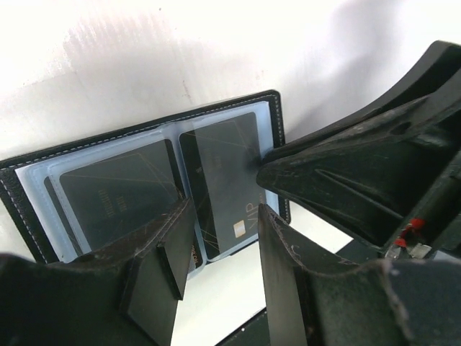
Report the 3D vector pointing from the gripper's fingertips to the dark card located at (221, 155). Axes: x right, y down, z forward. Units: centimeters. (-0.2, -2.8, 1.4)
